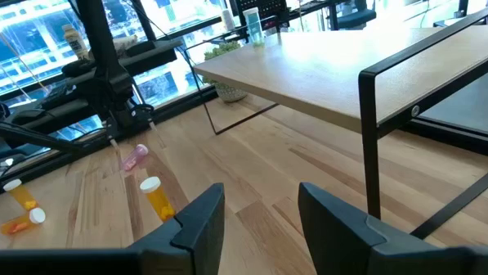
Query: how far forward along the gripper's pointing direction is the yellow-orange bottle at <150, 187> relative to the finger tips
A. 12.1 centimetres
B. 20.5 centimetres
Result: B. 20.5 centimetres
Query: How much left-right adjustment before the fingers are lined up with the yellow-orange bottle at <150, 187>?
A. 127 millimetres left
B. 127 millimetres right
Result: A. 127 millimetres left
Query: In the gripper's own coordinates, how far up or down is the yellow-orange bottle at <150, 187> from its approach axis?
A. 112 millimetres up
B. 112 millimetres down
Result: B. 112 millimetres down
